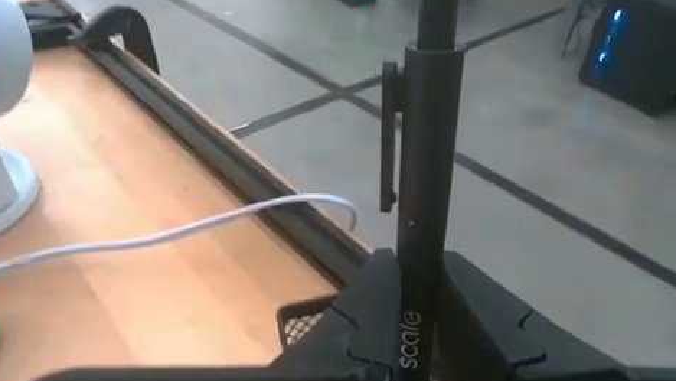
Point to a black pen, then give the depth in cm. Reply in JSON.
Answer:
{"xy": [423, 158], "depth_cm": 8.8}

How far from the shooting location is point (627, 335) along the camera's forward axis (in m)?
1.178

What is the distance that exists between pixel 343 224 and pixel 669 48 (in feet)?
7.441

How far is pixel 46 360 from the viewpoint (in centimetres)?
22.4

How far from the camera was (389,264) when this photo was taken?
9.2 cm

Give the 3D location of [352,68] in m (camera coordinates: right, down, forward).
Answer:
(0.078, -0.603, 2.321)

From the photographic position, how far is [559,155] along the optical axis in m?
1.808

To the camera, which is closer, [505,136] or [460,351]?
[460,351]

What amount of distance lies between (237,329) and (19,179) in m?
0.182

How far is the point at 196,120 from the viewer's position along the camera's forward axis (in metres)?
0.365

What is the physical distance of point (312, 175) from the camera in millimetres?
1657

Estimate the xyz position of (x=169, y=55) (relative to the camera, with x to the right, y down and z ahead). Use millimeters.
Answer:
(-817, -659, 2359)

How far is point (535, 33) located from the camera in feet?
9.126

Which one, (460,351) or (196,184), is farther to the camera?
(196,184)

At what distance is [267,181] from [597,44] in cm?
241.6

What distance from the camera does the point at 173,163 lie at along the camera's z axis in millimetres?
343

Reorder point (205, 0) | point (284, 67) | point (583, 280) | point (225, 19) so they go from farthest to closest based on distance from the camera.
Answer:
1. point (205, 0)
2. point (225, 19)
3. point (284, 67)
4. point (583, 280)

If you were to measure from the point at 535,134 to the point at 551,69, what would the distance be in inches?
27.64
